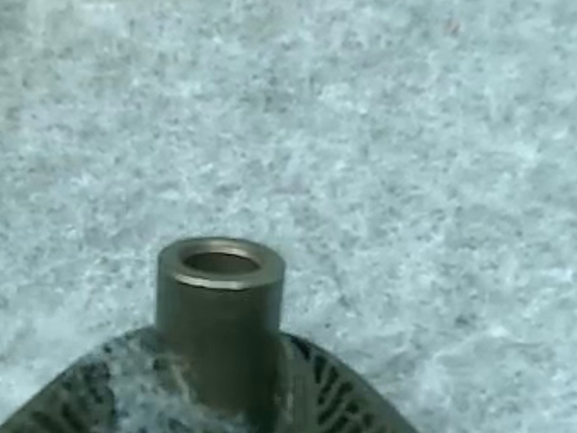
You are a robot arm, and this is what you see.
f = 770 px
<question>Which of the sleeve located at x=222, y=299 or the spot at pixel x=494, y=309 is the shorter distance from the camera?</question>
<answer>sleeve located at x=222, y=299</answer>
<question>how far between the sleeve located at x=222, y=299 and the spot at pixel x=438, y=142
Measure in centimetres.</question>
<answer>6.0</answer>
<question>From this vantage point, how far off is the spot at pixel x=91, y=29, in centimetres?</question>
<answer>14.3</answer>
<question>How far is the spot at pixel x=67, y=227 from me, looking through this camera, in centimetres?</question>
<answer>14.6</answer>
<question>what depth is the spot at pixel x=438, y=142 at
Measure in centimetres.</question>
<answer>14.3</answer>
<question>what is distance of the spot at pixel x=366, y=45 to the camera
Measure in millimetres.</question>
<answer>142</answer>
